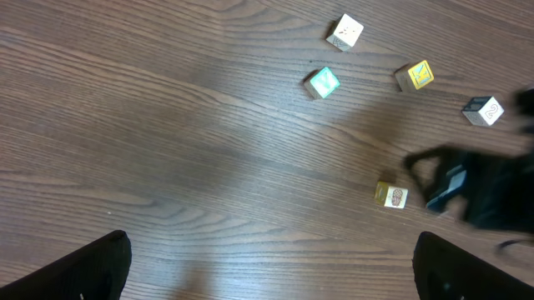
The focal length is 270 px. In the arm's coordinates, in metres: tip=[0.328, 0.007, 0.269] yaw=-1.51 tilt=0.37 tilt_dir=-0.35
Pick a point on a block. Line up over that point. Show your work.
Block: pixel (344, 36)
Spot straight below the gripper: (235, 151)
Offset right in the picture ≈ 0.134 m
Offset up in the picture ≈ 0.148 m
Picture right, in the arm's axes = (cos(yaw), sin(yaw)) = (cos(-1.51), sin(-1.51)) = (0.061, -0.998)
Picture up, in the arm's axes = (-sin(yaw), cos(yaw)) = (0.998, 0.061)
Move = offset right × picture right + offset up × picture up = 0.134 × (0.061, -0.998) + 0.148 × (0.998, 0.061) = (0.156, -0.125) m
Target = tip + move = (0.328, 0.007) + (0.156, -0.125) = (0.484, -0.118) m
Distance to move = √(0.156² + (-0.125)²) = 0.200 m
Lined up already (within 0.02 m)? 0.200 ≥ 0.02, so no
